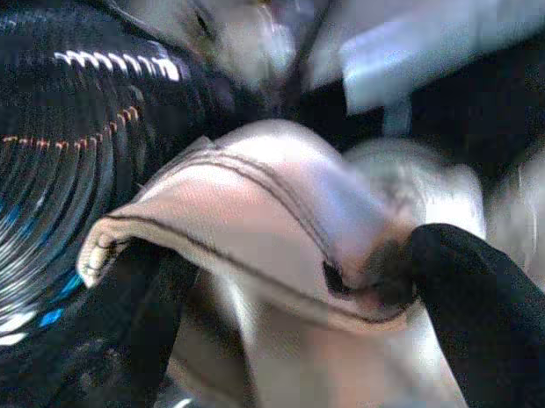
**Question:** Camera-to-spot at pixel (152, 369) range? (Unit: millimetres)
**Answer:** 69

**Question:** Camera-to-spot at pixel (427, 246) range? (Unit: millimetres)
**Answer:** 89

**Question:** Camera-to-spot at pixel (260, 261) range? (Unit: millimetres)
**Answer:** 76

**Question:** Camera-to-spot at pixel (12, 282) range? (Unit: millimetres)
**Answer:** 386

